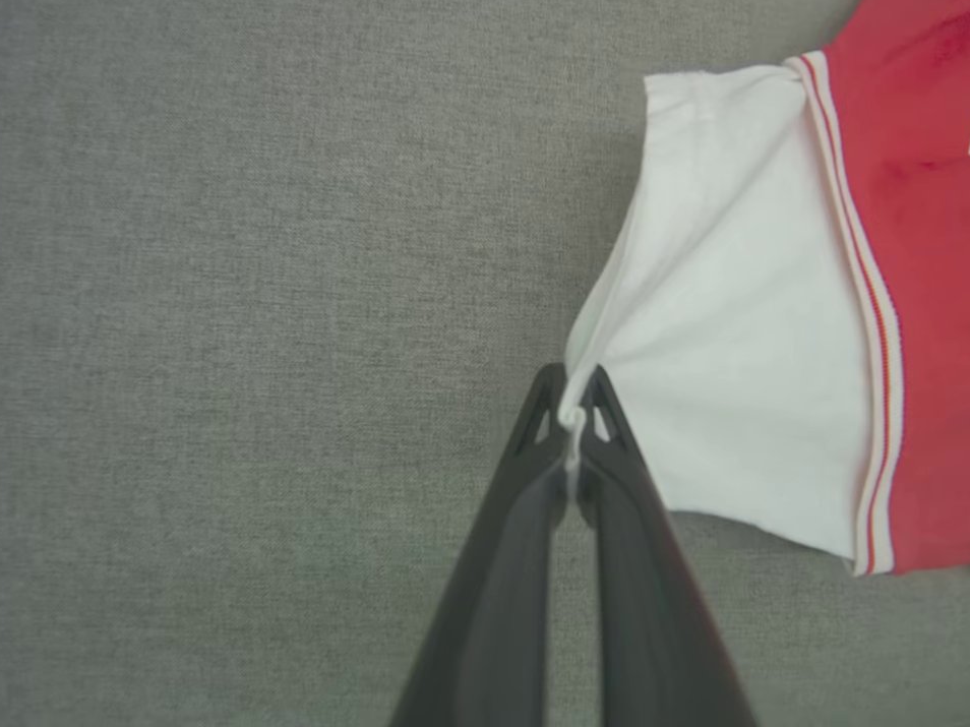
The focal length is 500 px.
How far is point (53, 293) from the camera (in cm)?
14.4
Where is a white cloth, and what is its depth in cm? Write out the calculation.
Location: (720, 321)
Edges: (701, 511), (763, 66)
Span in pixels = √((763 − 701)² + (511 − 66)²) = 449 px
Real span ≈ 14.6 cm
Depth = focal length × real span / span in pixels = 500 × 14.6 / 449 = 16.3 cm
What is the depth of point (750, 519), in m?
0.158
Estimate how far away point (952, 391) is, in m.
0.168
